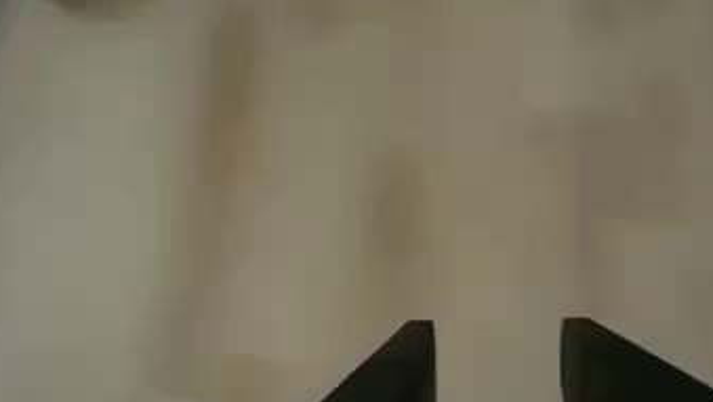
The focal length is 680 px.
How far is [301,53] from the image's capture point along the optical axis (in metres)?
0.501

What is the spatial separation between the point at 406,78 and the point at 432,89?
2.1 cm

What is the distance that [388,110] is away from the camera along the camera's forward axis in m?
0.460

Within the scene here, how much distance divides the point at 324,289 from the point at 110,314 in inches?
5.74

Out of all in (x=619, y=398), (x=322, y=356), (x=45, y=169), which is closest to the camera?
(x=619, y=398)

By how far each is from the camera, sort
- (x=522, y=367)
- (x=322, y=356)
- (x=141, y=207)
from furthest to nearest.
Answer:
1. (x=141, y=207)
2. (x=322, y=356)
3. (x=522, y=367)

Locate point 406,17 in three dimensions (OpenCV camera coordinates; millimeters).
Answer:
(37, -129, 488)

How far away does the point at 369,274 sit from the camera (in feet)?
1.359

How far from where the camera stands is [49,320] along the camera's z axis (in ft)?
1.532

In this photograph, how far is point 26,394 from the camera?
1.472 ft

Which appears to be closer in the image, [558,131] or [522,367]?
[522,367]

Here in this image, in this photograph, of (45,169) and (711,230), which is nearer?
(711,230)

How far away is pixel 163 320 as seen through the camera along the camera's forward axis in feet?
1.452

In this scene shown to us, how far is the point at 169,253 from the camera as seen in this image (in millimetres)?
462

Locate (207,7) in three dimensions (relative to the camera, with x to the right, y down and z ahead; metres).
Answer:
(-0.113, -0.149, 0.547)

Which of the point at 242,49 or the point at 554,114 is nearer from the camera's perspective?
the point at 554,114

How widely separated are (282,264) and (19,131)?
0.255 metres

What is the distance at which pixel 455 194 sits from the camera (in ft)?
1.376

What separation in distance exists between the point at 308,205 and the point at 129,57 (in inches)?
8.18

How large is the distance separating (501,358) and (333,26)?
27.0 centimetres

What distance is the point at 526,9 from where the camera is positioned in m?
0.462

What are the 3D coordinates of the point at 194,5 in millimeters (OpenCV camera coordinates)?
(-124, -151, 552)

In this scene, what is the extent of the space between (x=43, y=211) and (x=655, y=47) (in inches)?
17.10
